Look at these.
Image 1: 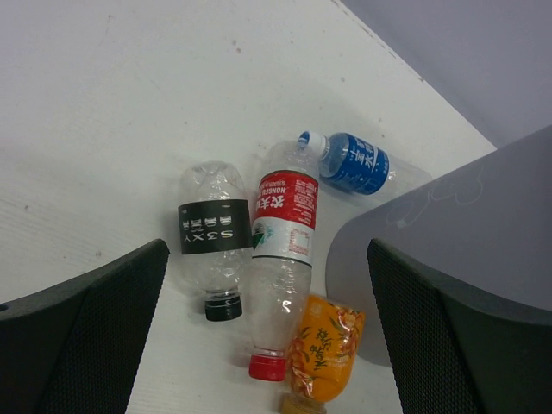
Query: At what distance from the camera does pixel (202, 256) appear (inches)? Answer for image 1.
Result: about 10.7 inches
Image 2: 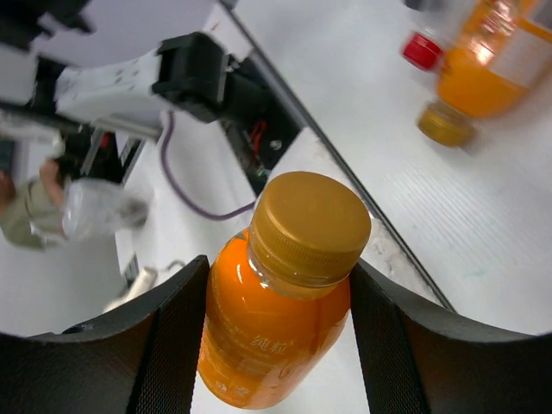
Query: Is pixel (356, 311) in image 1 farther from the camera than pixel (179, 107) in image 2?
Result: no
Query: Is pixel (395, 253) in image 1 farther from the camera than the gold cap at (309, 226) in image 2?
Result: yes
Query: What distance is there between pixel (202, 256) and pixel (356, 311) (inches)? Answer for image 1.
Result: about 6.1 inches
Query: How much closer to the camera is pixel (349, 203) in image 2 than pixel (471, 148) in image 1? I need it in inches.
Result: 23.3 inches
